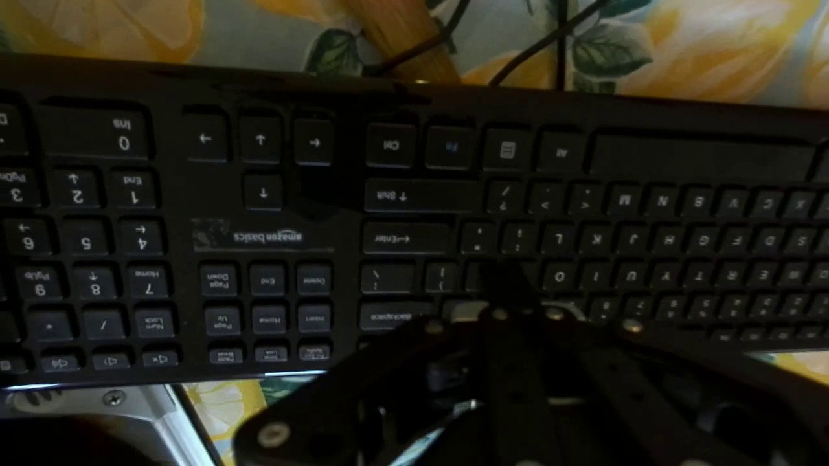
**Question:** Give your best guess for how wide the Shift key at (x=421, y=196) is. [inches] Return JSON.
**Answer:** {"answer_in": 0.6}

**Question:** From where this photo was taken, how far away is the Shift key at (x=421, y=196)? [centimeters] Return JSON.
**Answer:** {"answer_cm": 19.8}

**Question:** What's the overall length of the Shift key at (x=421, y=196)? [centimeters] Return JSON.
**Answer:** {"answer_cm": 4.8}

